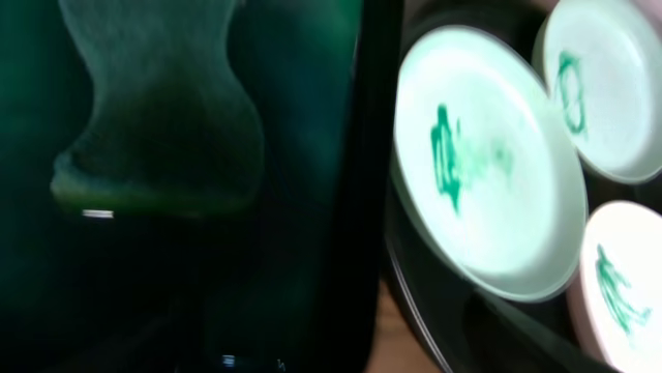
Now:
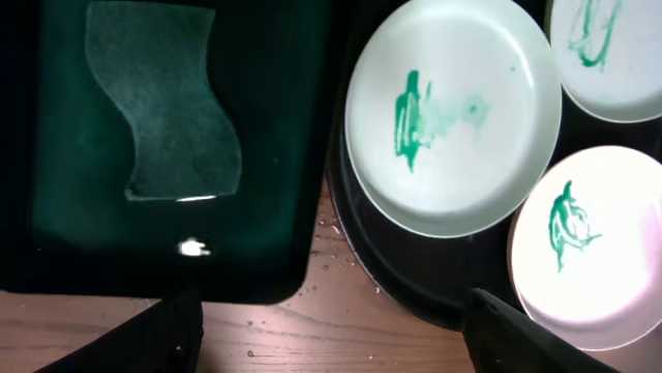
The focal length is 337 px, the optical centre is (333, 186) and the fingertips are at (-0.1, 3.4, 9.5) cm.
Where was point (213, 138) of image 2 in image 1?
[228, 113]
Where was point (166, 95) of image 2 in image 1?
[175, 35]
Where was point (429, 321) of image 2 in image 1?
out of view
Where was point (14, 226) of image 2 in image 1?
out of view
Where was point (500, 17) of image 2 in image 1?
[504, 74]
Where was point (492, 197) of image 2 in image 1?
[541, 256]
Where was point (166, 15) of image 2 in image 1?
out of view
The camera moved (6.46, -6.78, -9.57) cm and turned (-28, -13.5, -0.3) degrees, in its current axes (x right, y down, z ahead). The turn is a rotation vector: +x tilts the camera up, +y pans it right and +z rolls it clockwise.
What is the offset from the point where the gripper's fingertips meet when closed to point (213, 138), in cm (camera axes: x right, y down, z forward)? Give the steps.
In image 1: (228, 113)
Lens distortion: small
Without the rotation = (228, 113) rotated by (28, 13.5, 0.3) degrees = (297, -90)
Shift in y = -90 - 138 = -228 px
Pixels from centre = -90 - 186 = -276 px
Depth = (focal length × move down - pixels from centre × move ahead) / shift = (337 × (-6.78) - (-276) × (-9.57)) / (-228) = (-2284.86 - 2641.32) / (-228) = -4926.18 / (-228) = 21.6 cm
Right of the camera = (x - centre x) × depth / focal length = (213 - 333) × 21.6 / 337 = -7.7 cm
Down from the camera = (y - centre y) × depth / focal length = (138 - 186) × 21.6 / 337 = -3.1 cm
From the fingertips = (right, down, depth) - fingertips = (-7.7, -3.1, 21.6) - (-0.1, 3.4, 9.5) = (-7.6, -6.5, 12.1) cm
Between the fingers? no
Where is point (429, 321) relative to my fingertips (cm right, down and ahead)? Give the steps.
In image 1: out of view, so can't triangulate
Depth by eye ≈ 29.0 cm
Right of the camera ≈ 8.4 cm
Down from the camera ≈ 11.7 cm
From the fingertips = (right, down, depth) - fingertips = (8.4, 11.7, 29.0) - (-0.1, 3.4, 9.5) = (8.5, 8.3, 19.5) cm
Between the fingers? no
